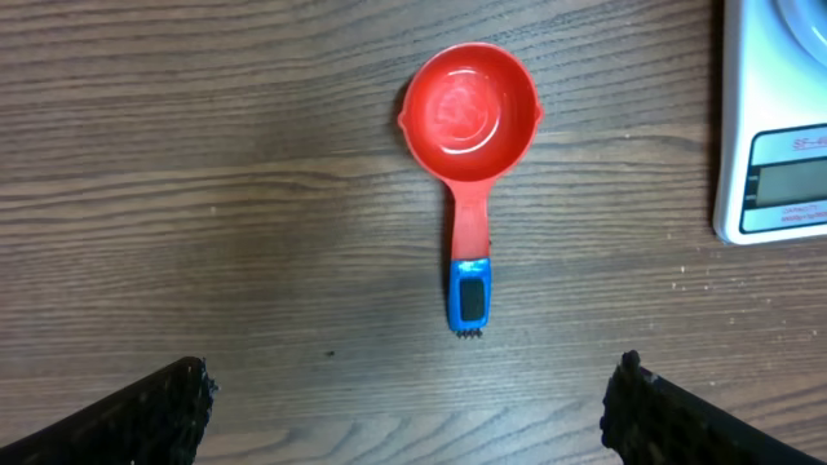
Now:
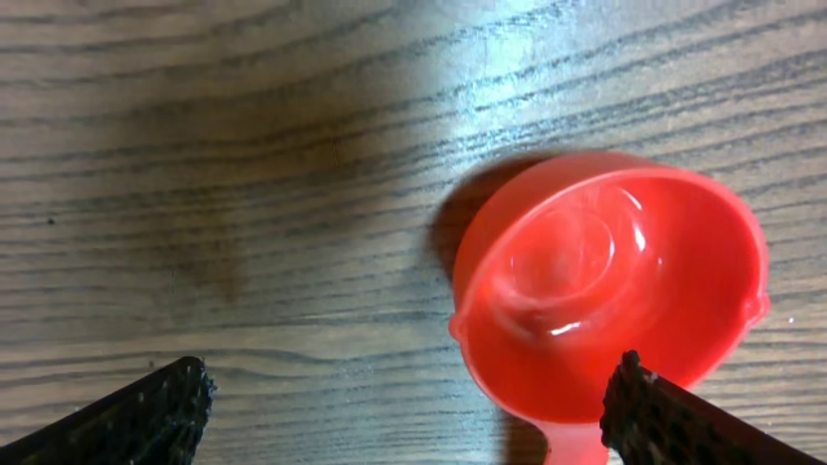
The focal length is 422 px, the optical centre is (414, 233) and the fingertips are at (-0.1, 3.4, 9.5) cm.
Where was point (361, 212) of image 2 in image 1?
[357, 93]
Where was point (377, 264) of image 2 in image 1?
[369, 121]
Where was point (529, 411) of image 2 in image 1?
[443, 174]
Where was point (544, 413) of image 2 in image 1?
[452, 177]
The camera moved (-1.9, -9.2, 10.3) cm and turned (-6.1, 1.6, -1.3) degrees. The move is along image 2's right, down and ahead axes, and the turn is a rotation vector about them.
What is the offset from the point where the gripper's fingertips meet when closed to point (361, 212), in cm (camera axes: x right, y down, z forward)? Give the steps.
Match in image 1: (357, 93)
Lens distortion: small
Corrected for the turn = (357, 93) rotated by (6.1, -1.6, 1.3) degrees = (346, 39)
Shift in y = 39 − 212 = -173 px
Pixels from centre = 39 − 233 = -194 px
Depth = (focal length × move down − pixels from centre × move ahead) ÷ shift = (422 × (-9.2) − (-194) × 10.3) ÷ (-173) = (-3882.4 − (-1998.2)) ÷ (-173) = -1884.2 ÷ (-173) = 10.9 cm
Right of the camera = (x − centre x) × depth ÷ focal length = (361 − 414) × 10.9 ÷ 422 = -1.4 cm
Down from the camera = (y − centre y) × depth ÷ focal length = (212 − 233) × 10.9 ÷ 422 = -0.5 cm
Offset = (right, down, depth) − fingertips = (-1.4, -0.5, 10.9) − (-0.1, 3.4, 9.5) = (-1.3, -3.9, 1.4) cm
If I closed now, would that point be between the fingertips? no
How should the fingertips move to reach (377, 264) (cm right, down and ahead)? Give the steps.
Match in image 1: (369, 121)
Lens distortion: small
Corrected for the turn = (369, 121) rotated by (6.1, -1.6, 1.3) degrees = (358, 70)
Shift in y = 70 − 264 = -194 px
Pixels from centre = 70 − 233 = -163 px
Depth = (focal length × move down − pixels from centre × move ahead) ÷ shift = (422 × (-9.2) − (-163) × 10.3) ÷ (-194) = (-3882.4 − (-1678.9)) ÷ (-194) = -2203.5 ÷ (-194) = 11.4 cm
Right of the camera = (x − centre x) × depth ÷ focal length = (377 − 414) × 11.4 ÷ 422 = -1.0 cm
Down from the camera = (y − centre y) × depth ÷ focal length = (264 − 233) × 11.4 ÷ 422 = 0.8 cm
Offset = (right, down, depth) − fingertips = (-1.0, 0.8, 11.4) − (-0.1, 3.4, 9.5) = (-0.9, -2.6, 1.9) cm
If I closed now, would that point be between the fingertips? no
